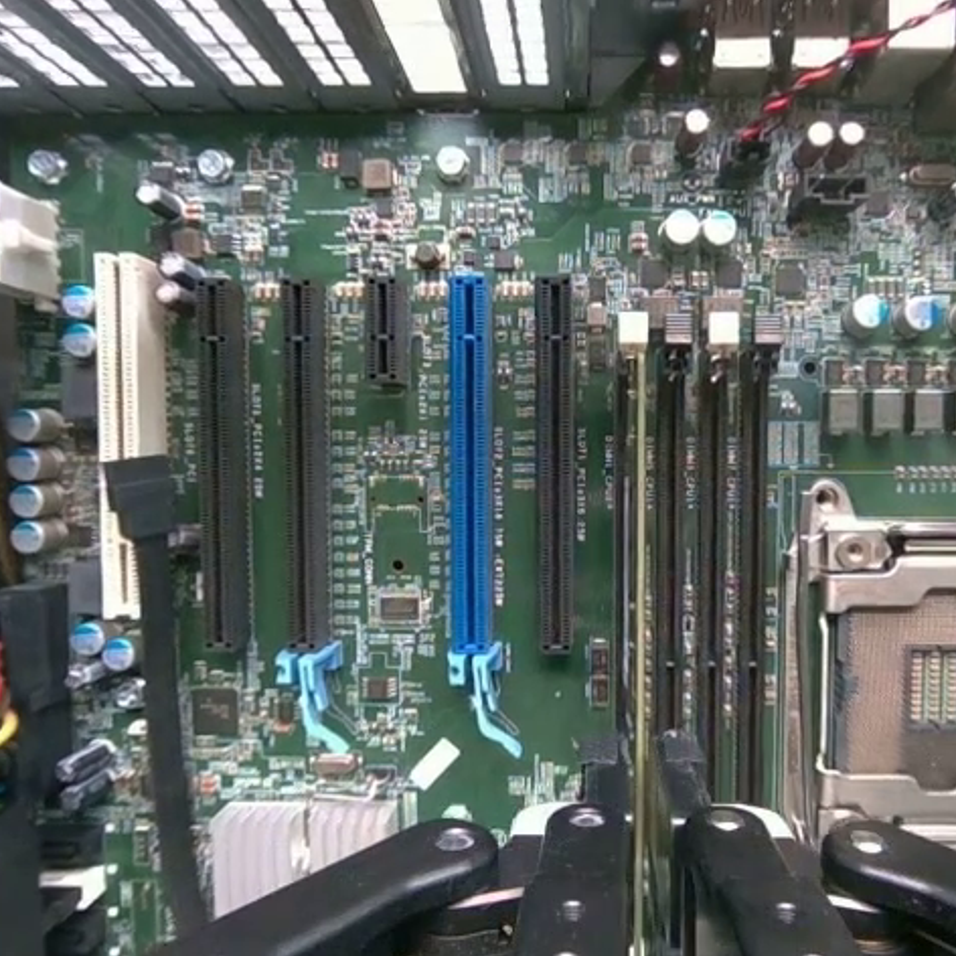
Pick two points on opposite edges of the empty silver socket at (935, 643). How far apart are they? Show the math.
Actual size ≈ 7.6 cm
Edges: (935, 521), (935, 823)
Apparent size = 823 - 521 = 302 px
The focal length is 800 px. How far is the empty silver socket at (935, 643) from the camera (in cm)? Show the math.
Depth = focal length * actual size / apparent size = 800 * 7.6 / 302 = 20.1 cm
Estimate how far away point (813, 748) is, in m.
0.199
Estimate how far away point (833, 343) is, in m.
0.197
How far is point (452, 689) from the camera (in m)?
0.201
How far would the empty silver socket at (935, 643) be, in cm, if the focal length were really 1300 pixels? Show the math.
Depth = focal length * actual size / apparent size = 1300 * 7.6 / 302 = 32.7 cm
